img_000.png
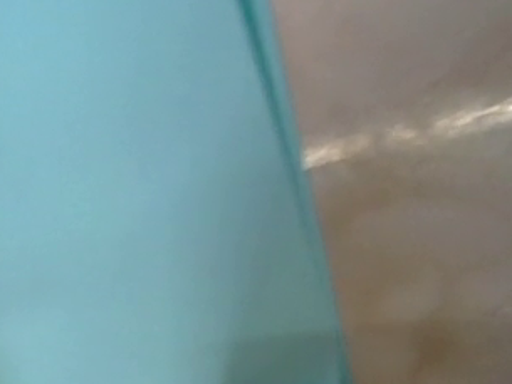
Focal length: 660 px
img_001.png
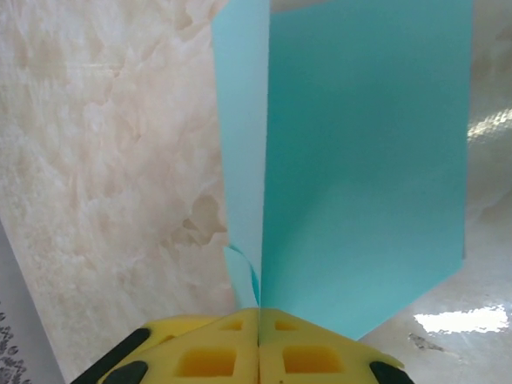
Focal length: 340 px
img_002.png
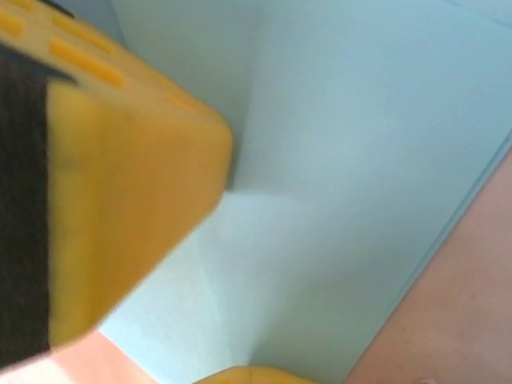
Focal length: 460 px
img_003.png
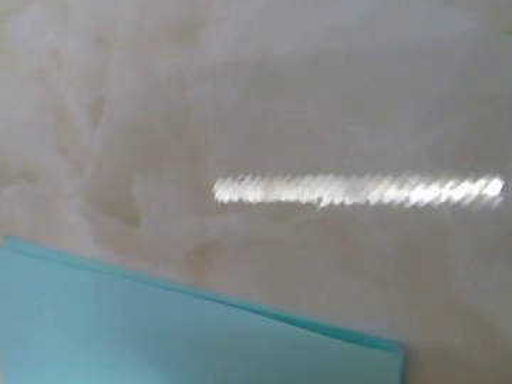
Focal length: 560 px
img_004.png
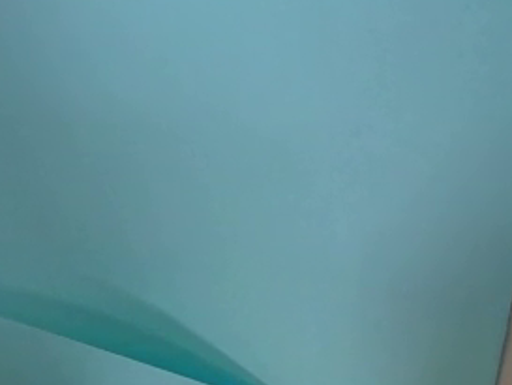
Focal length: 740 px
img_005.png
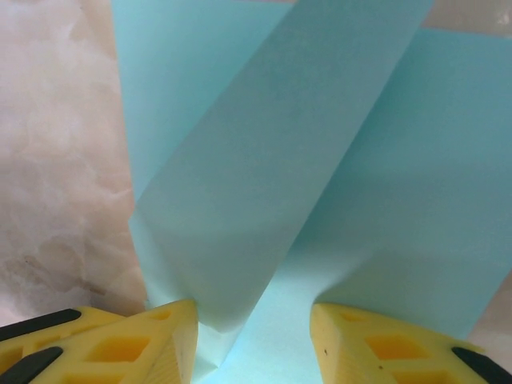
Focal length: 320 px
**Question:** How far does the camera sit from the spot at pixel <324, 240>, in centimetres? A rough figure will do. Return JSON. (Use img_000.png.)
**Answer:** {"answer_cm": 8}

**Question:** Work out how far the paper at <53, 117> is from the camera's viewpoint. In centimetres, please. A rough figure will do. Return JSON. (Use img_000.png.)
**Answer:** {"answer_cm": 10}

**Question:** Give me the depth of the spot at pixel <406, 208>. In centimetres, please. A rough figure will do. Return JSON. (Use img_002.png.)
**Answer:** {"answer_cm": 7}

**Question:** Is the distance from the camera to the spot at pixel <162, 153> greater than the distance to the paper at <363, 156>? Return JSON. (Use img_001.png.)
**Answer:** {"answer": true}

